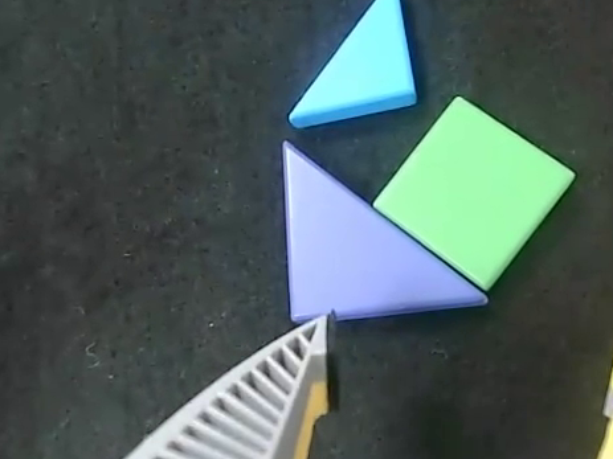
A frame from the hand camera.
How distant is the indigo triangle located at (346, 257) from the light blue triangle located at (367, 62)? 0.051 metres
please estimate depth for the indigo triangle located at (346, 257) 0.142 metres
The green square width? 0.035 metres
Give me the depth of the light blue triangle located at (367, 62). 0.155 metres
